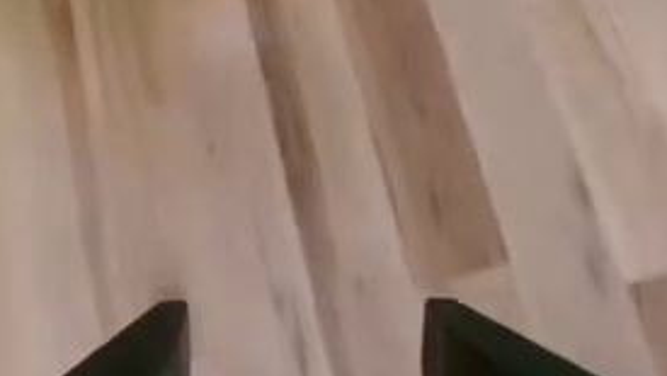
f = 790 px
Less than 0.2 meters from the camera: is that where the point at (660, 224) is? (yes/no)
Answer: No
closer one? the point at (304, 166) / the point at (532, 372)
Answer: point at (532, 372)
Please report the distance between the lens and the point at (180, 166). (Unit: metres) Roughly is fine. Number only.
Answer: 0.37
